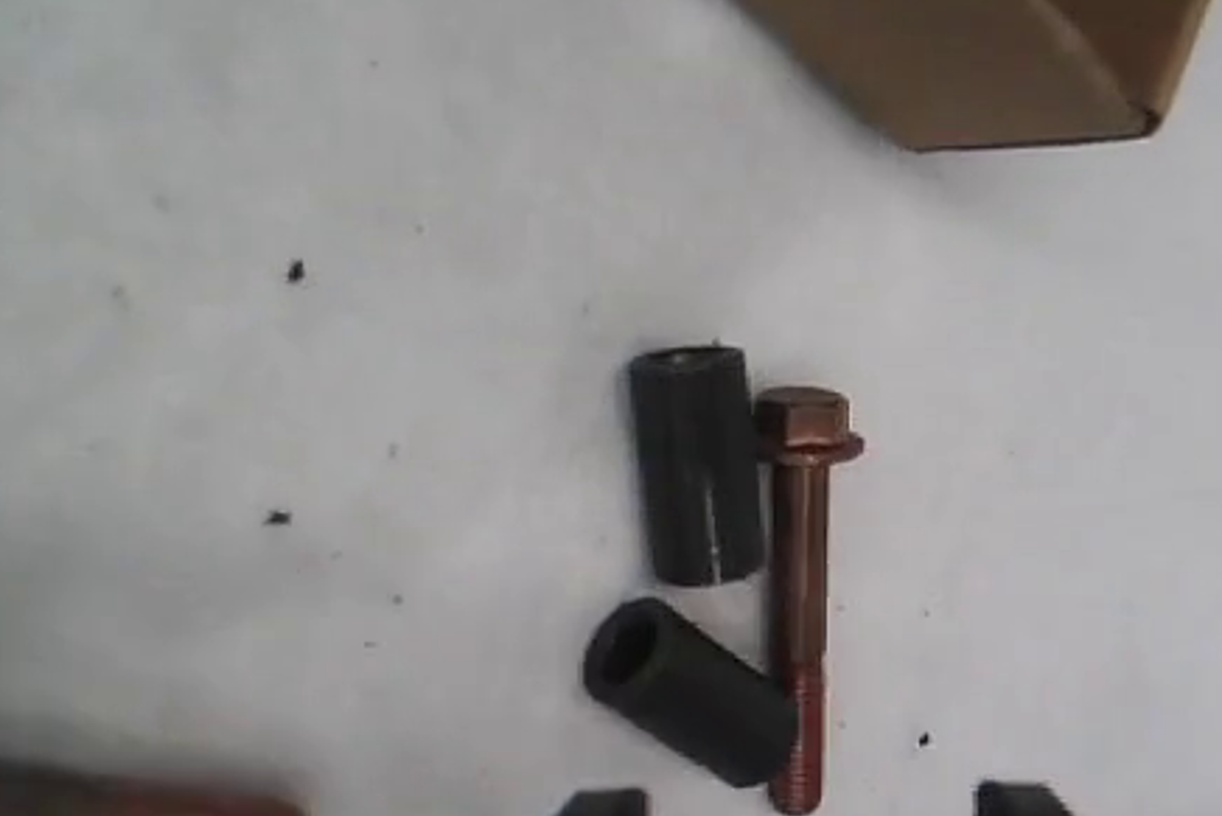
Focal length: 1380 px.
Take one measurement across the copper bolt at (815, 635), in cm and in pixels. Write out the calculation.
Physical span ≈ 7.1 cm
Edge pixels: (808, 387), (821, 796)
Span in the image = sqrt((821 - 808)^2 + (796 - 387)^2) = 409 px
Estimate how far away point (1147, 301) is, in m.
0.29
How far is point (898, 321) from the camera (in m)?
0.24
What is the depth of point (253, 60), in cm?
16.6
